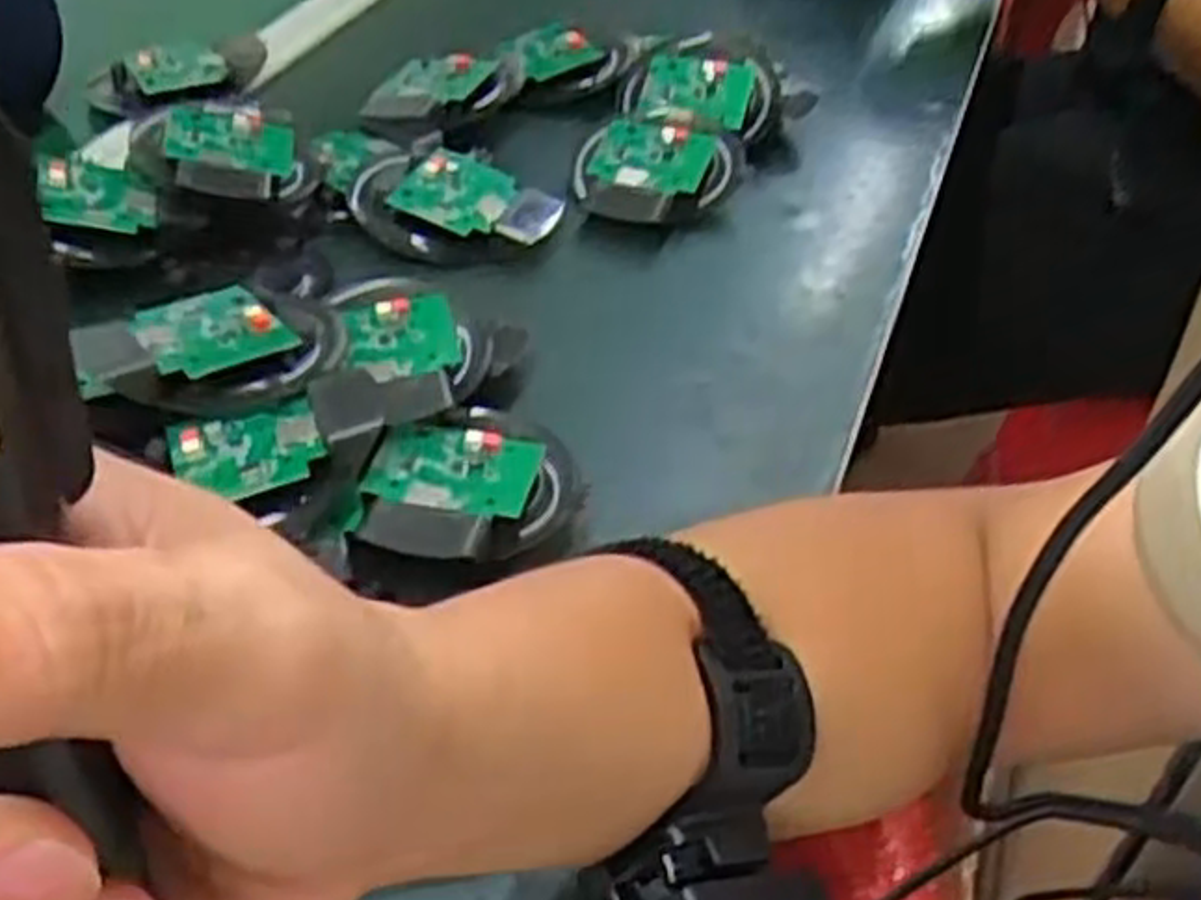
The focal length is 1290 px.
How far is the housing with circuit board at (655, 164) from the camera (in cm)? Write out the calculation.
Endpoints: (573, 162), (733, 186)
Physical size ≈ 8.5 cm
Size in pixels = √((733 − 573)² + (186 − 162)²) = 162 px
Distance from the camera = focal length × physical size ÷ size in pixels = 1290 × 8.5 ÷ 162 = 67.7 cm
